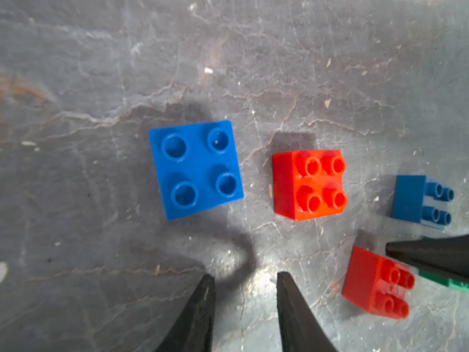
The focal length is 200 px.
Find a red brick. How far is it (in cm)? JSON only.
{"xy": [310, 185], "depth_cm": 9.7}
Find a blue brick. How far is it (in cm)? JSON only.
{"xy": [196, 169], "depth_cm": 7.5}
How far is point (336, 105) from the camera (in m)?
0.130
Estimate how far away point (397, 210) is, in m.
0.150
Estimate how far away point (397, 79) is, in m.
0.156
